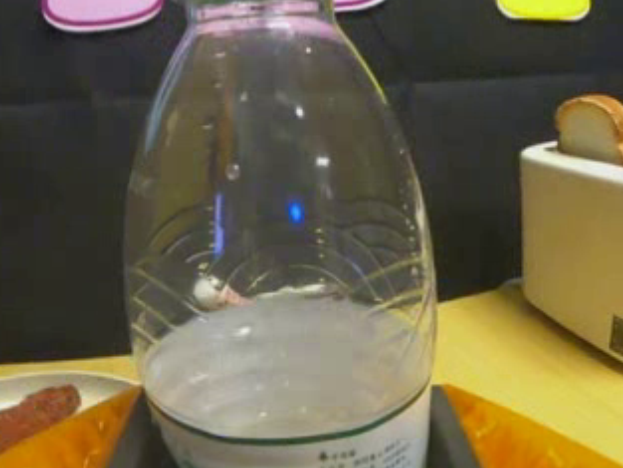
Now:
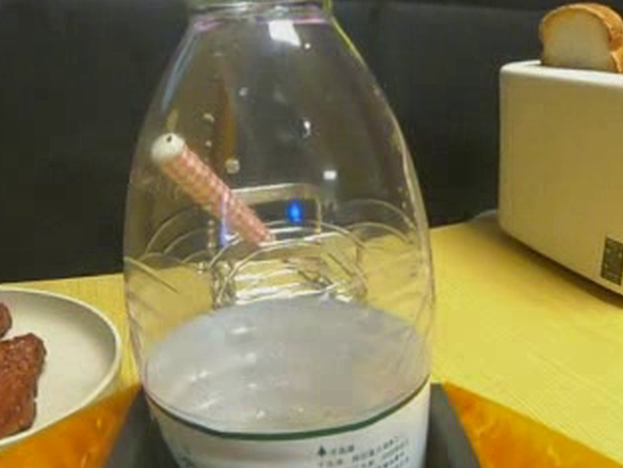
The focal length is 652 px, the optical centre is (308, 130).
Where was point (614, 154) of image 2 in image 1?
[621, 240]
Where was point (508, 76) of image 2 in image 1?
[527, 162]
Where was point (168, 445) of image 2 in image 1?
on the gripper
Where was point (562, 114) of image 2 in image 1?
[575, 201]
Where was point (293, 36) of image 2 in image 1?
moved
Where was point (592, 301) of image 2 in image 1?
[600, 369]
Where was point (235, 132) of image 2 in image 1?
moved
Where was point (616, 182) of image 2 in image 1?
out of view
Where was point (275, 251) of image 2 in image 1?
moved
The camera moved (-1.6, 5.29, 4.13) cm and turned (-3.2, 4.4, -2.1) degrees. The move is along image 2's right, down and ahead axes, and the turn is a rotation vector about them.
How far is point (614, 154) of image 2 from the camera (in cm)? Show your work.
In image 1: (621, 240)
Lens distortion: too large to triangulate
Depth by eye ≈ 37.7 cm
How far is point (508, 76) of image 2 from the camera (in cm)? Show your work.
In image 1: (527, 162)
Lens distortion: too large to triangulate
Depth by eye ≈ 48.6 cm
